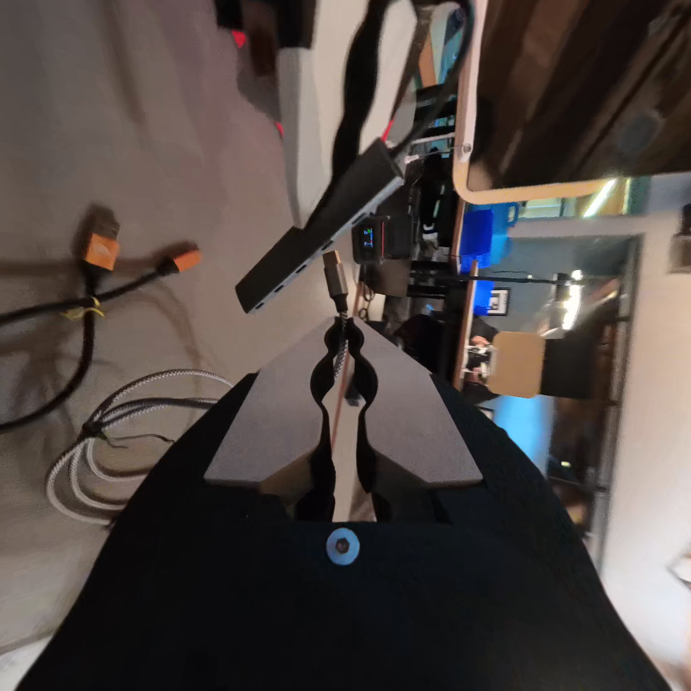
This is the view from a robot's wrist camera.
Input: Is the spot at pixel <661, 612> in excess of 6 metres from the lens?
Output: no
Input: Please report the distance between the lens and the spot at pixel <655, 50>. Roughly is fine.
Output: about 0.4 metres
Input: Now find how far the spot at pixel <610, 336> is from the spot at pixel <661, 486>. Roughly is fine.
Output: about 1.5 metres
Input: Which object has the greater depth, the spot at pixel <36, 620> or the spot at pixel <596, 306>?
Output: the spot at pixel <596, 306>
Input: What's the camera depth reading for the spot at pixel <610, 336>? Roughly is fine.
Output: about 3.2 metres
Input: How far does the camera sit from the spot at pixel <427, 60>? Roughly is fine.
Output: about 0.6 metres
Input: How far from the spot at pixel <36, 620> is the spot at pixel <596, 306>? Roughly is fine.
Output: about 4.5 metres
